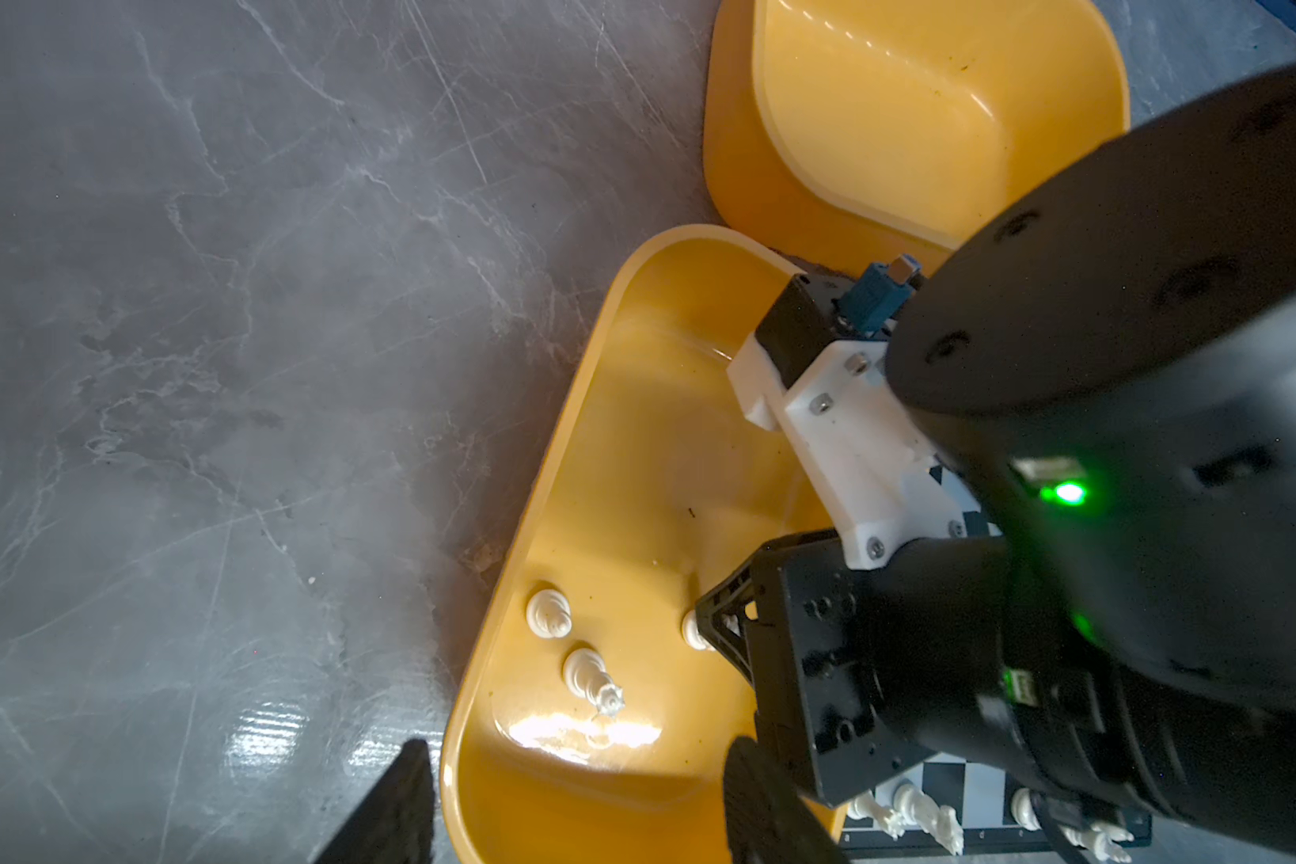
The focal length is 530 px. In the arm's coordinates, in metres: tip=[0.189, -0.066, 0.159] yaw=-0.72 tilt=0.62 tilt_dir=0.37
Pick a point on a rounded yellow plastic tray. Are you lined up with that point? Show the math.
Rounded yellow plastic tray: at (894, 116)
Where the gripper would land if lowered straight down: (496, 651)
Gap right in the picture ≈ 0.255 m
Gap up in the picture ≈ 0.267 m
Picture right, in the arm's axes = (cos(yaw), sin(yaw)) = (cos(-0.72), sin(-0.72)) = (0.752, -0.659)
Picture up, in the arm's axes = (-sin(yaw), cos(yaw)) = (0.659, 0.752)
Move = gap right × picture right + gap up × picture up = 0.255 × (0.752, -0.659) + 0.267 × (0.659, 0.752) = (0.368, 0.033) m
Target = tip + move = (0.189, -0.066) + (0.368, 0.033) = (0.557, -0.033) m
Distance to move = √(0.368² + 0.033²) = 0.369 m
Lined up (within 0.02 m)? 0.369 ≥ 0.02, so no
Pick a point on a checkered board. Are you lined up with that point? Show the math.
Checkered board: at (973, 786)
Where the gripper would land if lowered straight down: (496, 651)
Gap right in the picture ≈ 0.278 m
Gap up in the picture ≈ -0.105 m
Picture right, in the arm's axes = (cos(yaw), sin(yaw)) = (cos(-0.72), sin(-0.72)) = (0.752, -0.659)
Picture up, in the arm's axes = (-sin(yaw), cos(yaw)) = (0.659, 0.752)
Move = gap right × picture right + gap up × picture up = 0.278 × (0.752, -0.659) + (-0.105) × (0.659, 0.752) = (0.140, -0.262) m
Target = tip + move = (0.189, -0.066) + (0.140, -0.262) = (0.329, -0.328) m
Distance to move = √(0.140² + (-0.262)²) = 0.297 m
Lined up (within 0.02 m)? 0.297 ≥ 0.02, so no
